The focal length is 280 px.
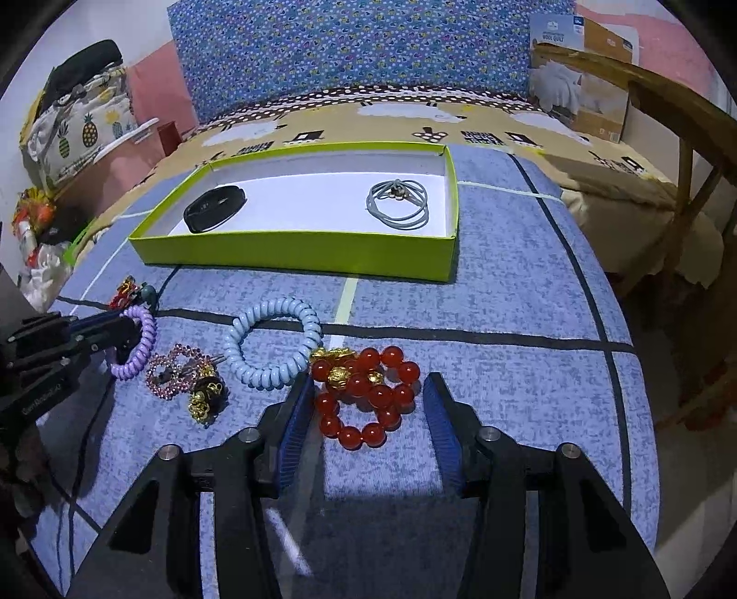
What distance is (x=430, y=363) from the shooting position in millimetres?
130

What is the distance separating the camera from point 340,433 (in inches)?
4.28

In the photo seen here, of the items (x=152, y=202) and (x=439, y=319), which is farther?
(x=152, y=202)

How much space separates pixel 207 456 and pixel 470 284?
0.504 ft

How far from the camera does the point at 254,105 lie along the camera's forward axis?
1028 millimetres

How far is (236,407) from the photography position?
12.2 centimetres

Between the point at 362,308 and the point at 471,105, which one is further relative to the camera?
the point at 471,105

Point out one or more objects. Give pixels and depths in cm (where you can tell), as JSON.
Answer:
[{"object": "light blue coil tie", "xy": [272, 341]}, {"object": "red bead bracelet", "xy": [369, 396]}, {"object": "blue checked cover", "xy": [530, 295], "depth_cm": 14.9}]

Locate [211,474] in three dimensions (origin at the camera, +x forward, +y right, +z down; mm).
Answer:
(62, -44, 47)

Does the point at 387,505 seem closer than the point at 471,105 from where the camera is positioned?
Yes

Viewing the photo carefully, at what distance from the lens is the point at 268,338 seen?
14.6cm

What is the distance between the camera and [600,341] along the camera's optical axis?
0.405 feet

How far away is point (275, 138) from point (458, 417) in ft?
2.51

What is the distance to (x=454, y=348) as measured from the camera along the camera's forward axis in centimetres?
13.3

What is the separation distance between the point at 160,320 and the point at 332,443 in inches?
5.82

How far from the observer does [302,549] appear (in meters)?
0.08

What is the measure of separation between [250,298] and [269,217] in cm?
9.2

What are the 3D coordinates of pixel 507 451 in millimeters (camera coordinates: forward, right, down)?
(66, 40, 40)
